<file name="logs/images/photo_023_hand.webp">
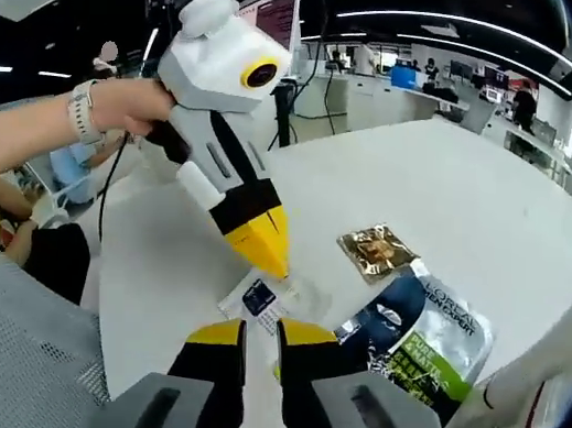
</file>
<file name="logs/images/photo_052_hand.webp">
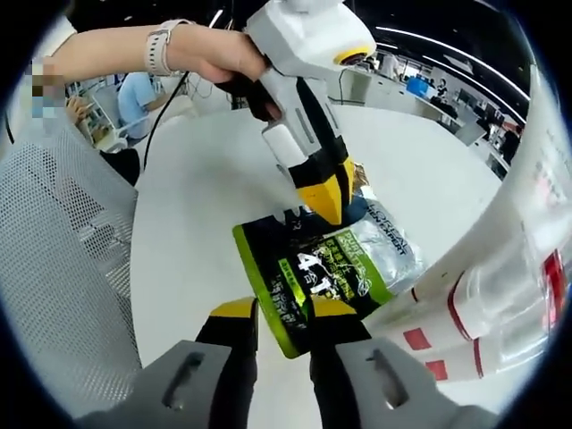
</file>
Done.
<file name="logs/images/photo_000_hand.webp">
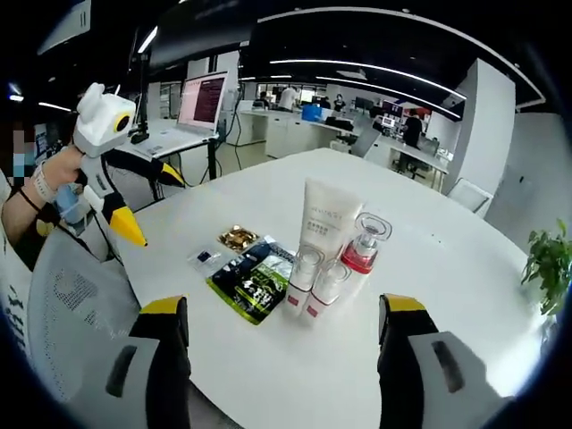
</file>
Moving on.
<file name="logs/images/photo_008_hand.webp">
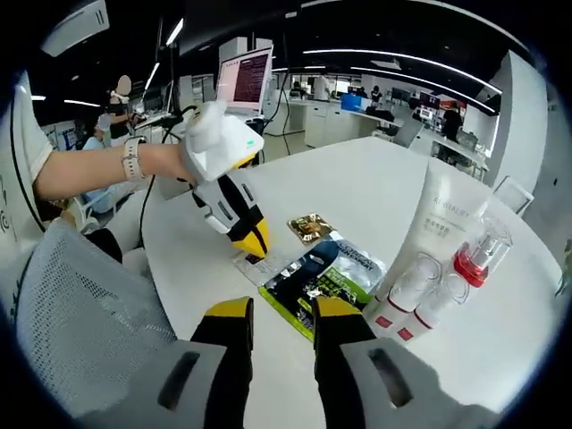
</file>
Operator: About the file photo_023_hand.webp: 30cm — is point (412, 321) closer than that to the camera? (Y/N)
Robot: Y
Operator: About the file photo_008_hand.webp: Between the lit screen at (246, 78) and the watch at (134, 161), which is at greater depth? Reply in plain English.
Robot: That would be the lit screen.
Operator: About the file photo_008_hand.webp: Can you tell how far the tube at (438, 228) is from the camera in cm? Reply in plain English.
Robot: Close to 10.6cm.
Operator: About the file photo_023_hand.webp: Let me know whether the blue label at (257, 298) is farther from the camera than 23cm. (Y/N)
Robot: N
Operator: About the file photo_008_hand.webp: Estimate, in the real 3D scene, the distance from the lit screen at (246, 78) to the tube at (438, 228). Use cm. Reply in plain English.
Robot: ~66.0cm
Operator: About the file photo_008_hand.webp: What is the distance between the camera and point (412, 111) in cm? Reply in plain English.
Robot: 255.0cm from the camera.
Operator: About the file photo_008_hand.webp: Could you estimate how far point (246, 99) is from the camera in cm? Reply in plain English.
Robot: It's about 53.3cm away.
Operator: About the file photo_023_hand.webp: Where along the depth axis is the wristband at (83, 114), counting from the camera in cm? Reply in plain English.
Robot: The depth is 12.8cm.
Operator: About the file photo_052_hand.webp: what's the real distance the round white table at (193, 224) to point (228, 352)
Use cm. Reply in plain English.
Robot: The distance is about 13.2cm.
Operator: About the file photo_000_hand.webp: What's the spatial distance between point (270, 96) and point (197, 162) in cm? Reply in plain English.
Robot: They're about 392.3cm apart.
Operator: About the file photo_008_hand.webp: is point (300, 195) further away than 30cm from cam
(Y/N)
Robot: Y
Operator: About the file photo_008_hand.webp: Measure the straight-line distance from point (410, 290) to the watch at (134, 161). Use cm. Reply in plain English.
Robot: Approximately 32.9cm.
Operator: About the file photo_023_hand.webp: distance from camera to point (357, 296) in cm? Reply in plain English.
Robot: Estimated at 17.3cm.
